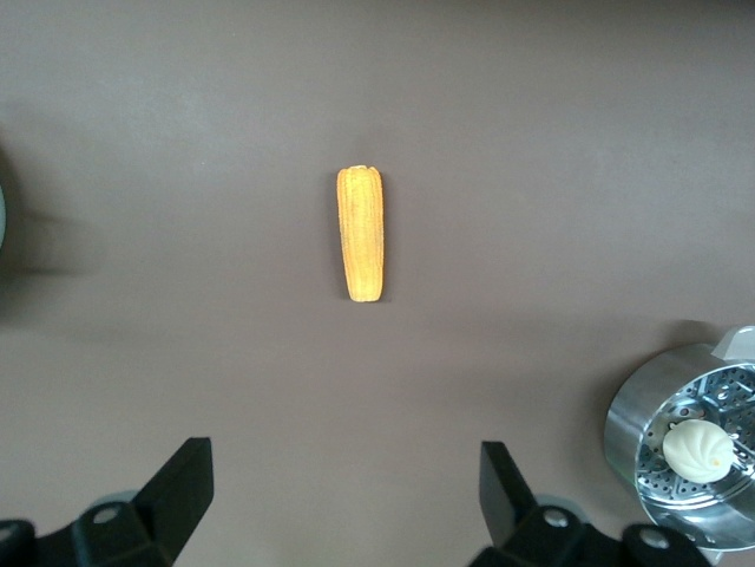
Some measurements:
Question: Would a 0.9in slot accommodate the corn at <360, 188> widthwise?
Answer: no

